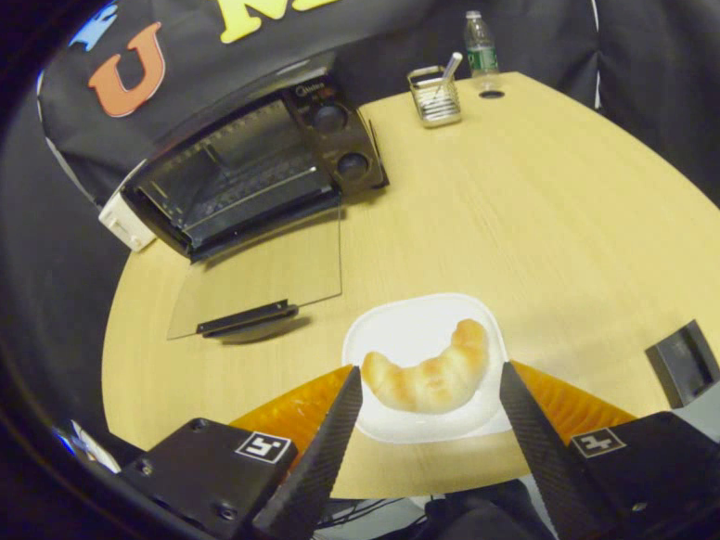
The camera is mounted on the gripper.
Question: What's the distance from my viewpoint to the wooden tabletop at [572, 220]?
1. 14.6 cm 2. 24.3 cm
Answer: 2

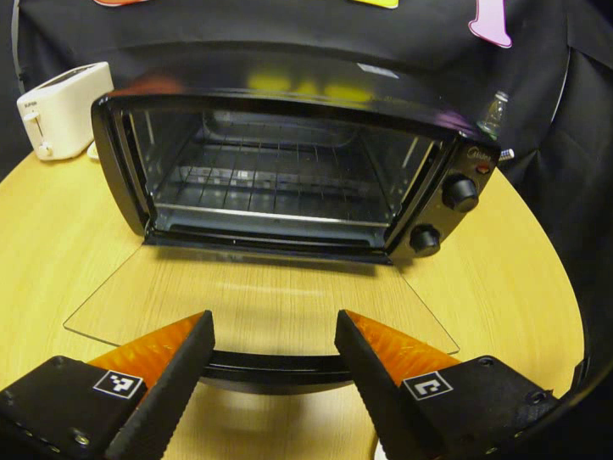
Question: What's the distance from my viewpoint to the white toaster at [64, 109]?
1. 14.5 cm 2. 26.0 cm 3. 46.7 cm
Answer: 2

